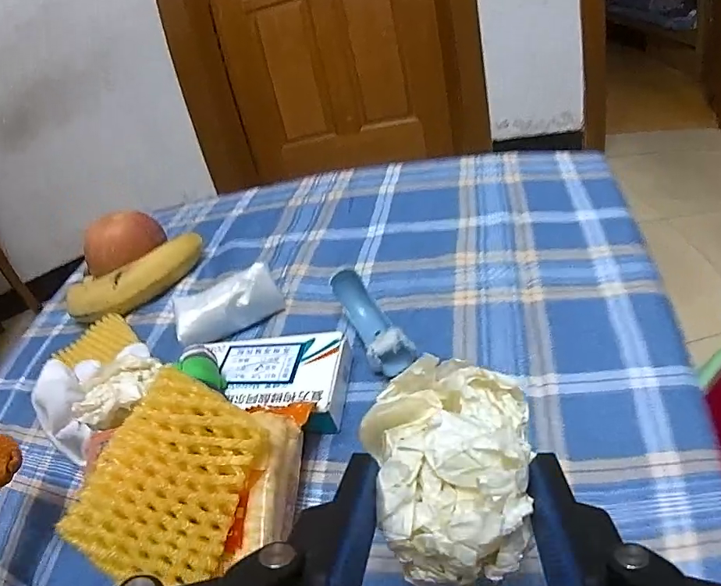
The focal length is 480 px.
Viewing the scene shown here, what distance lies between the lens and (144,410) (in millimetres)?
164

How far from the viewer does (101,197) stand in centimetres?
162.7

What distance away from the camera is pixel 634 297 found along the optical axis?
0.761ft

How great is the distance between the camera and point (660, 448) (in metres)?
0.162

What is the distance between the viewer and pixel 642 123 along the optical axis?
1.853 m

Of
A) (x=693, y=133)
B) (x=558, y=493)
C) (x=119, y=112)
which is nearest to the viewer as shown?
(x=558, y=493)

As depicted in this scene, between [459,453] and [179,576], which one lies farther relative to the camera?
[179,576]

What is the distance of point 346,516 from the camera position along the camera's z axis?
8.9 centimetres

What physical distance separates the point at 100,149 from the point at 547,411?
1788 millimetres

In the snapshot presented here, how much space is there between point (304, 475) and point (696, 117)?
2568 mm

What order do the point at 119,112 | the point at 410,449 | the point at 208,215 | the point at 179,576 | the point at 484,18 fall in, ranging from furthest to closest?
1. the point at 119,112
2. the point at 484,18
3. the point at 208,215
4. the point at 179,576
5. the point at 410,449

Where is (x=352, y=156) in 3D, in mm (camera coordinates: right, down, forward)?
(-45, -537, 1843)

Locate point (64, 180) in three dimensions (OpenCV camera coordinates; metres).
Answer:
(-1.165, -0.456, 1.571)

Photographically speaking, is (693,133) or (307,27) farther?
(693,133)

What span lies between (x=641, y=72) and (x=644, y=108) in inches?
36.72

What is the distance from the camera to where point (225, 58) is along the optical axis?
5.253 feet

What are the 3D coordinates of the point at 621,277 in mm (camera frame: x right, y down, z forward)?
(149, -12, 247)

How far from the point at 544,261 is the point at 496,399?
0.185 meters

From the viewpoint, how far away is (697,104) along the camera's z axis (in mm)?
2030

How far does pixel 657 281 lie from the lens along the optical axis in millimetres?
237

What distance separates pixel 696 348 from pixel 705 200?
745 mm

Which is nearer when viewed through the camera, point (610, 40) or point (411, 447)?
point (411, 447)

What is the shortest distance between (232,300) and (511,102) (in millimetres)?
1500
